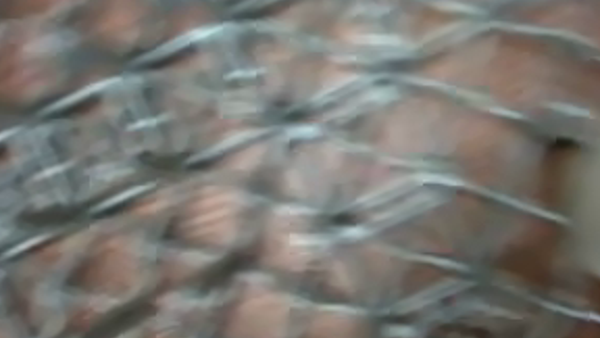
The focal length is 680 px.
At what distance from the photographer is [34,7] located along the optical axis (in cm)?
34.7

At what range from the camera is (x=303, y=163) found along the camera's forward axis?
331 millimetres

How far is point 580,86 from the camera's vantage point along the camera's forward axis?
1.029 feet

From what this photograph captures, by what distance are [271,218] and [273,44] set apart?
8.3 cm

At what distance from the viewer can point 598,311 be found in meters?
0.31

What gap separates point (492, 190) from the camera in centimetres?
31.9

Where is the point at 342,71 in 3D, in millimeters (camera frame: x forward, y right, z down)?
(326, 21, -46)

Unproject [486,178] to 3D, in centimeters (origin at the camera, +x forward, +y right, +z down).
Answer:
(31.9, 9.0, 0.5)

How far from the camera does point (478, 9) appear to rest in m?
0.32

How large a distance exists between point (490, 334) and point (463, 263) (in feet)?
0.12

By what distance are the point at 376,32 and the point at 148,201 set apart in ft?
0.45

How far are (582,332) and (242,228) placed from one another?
0.568 feet

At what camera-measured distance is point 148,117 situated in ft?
1.11

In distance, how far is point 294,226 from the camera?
1.090 ft

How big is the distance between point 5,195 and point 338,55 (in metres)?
0.18

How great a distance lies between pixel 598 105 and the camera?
0.31 m

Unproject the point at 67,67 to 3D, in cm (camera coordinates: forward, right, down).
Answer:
(34.4, -11.2, -4.8)

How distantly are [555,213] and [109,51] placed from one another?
0.752 feet
